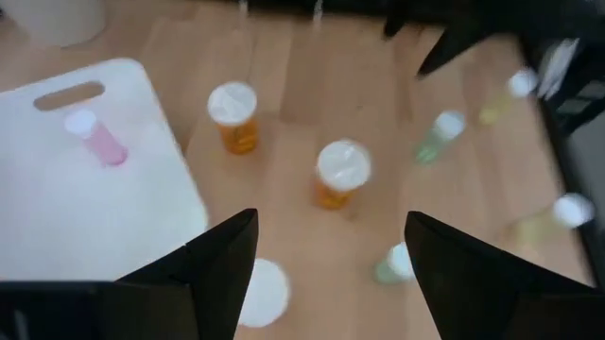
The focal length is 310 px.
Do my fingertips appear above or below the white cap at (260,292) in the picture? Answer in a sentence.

In the picture, the fingertips are above the white cap at (260,292).

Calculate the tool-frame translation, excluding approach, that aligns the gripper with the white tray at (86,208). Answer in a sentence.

It's 220 mm left and 75 mm down in the gripper's frame.

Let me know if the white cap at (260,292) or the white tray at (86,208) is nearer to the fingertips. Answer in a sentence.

Of the white tray at (86,208) and the white cap at (260,292), the fingertips are closer to the white cap.

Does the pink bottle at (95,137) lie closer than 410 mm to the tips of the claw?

Yes

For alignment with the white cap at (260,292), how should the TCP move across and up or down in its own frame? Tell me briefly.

Move 41 mm left and 94 mm down.

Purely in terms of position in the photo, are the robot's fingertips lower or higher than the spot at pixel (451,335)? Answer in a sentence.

In the photo, the robot's fingertips appear higher than the spot at pixel (451,335).

